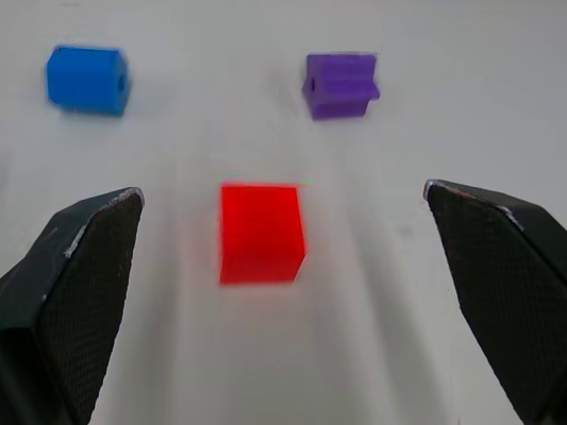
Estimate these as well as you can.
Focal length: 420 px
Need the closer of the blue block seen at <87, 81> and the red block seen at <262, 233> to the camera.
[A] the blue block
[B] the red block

B

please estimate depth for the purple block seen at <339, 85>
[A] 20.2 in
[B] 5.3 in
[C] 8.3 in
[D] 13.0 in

C

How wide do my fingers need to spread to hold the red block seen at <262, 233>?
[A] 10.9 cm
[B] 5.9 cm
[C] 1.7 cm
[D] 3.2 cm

D

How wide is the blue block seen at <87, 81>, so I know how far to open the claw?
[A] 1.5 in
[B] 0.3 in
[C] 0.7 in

A

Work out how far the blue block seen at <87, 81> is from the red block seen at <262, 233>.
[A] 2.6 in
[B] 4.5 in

B

